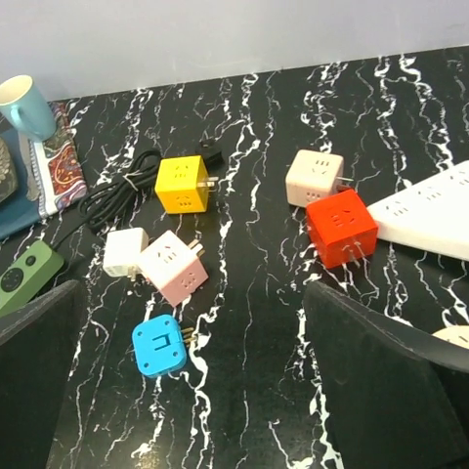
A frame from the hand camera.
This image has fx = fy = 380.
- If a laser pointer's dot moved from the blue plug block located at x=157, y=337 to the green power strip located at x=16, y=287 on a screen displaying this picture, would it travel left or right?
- left
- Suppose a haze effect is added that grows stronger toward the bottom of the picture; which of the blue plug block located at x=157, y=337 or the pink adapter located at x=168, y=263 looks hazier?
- the blue plug block
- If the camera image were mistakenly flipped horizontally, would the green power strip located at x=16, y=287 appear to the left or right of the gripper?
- right
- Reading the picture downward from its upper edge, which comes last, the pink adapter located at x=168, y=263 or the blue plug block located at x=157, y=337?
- the blue plug block
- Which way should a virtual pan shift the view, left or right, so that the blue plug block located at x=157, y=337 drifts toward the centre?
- left
